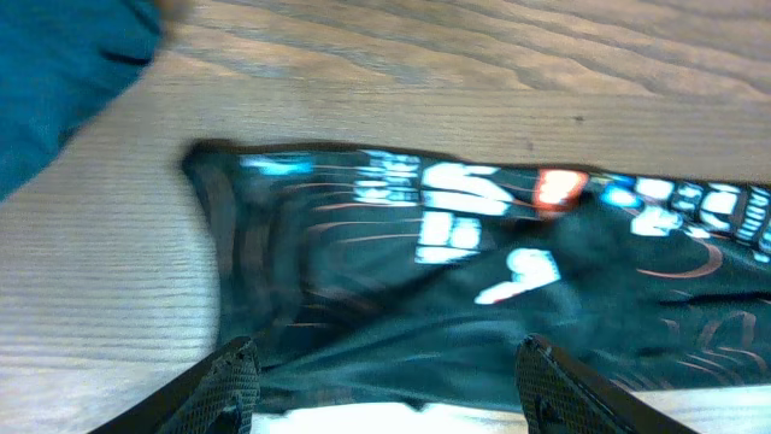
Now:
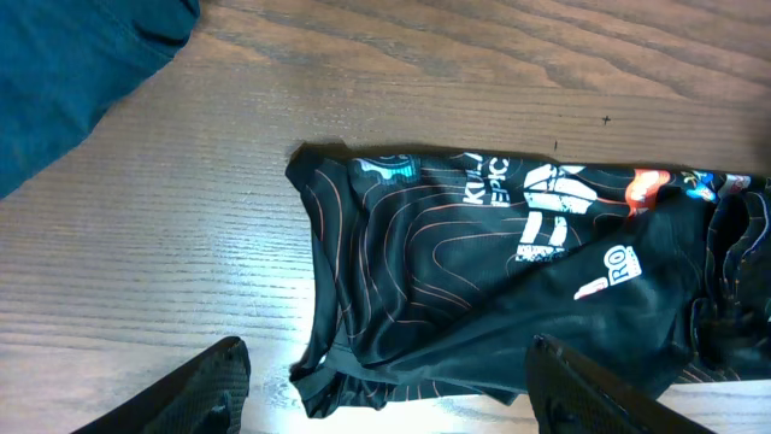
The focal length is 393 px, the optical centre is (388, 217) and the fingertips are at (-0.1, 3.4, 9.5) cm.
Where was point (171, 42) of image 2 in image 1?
[135, 62]
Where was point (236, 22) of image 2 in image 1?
[205, 39]
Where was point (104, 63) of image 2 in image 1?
[68, 86]
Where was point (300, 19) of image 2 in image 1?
[268, 34]
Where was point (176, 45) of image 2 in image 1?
[140, 64]
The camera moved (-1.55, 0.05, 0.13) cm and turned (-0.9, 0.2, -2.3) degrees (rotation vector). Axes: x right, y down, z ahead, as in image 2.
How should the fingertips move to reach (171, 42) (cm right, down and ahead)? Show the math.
In image 1: (135, 62)
Lens distortion: small
Corrected for the turn = (135, 62) rotated by (0.9, -0.2, 2.3) degrees = (138, 44)
Disparity in x = 138 - 171 = -33 px
Pixels from centre = 138 - 388 = -250 px
Depth = (focal length · move right - pixels from centre · move ahead) / disparity = (393 · (-1.55) - (-250) · 0.13) / (-33) = (-609.15 - (-32.5)) / (-33) = -576.65 / (-33) = 17.5 cm
Right of the camera ≈ -9.8 cm
Down from the camera ≈ -7.9 cm
Offset = (right, down, depth) - fingertips = (-9.8, -7.9, 17.5) - (-0.1, 3.4, 9.5) = (-9.7, -11.3, 8.0) cm
Between the fingers? no
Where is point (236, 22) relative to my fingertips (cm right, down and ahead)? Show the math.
In image 1: (205, 39)
Lens distortion: small
Corrected for the turn = (205, 39) rotated by (0.9, -0.2, 2.3) degrees = (209, 24)
Disparity in x = 209 - 236 = -27 px
Pixels from centre = 209 - 388 = -179 px
Depth = (focal length · move right - pixels from centre · move ahead) / disparity = (393 · (-1.55) - (-179) · 0.13) / (-27) = (-609.15 - (-23.27)) / (-27) = -585.88 / (-27) = 21.7 cm
Right of the camera ≈ -8.5 cm
Down from the camera ≈ -10.9 cm
Offset = (right, down, depth) - fingertips = (-8.5, -10.9, 21.7) - (-0.1, 3.4, 9.5) = (-8.4, -14.3, 12.2) cm
Between the fingers? no
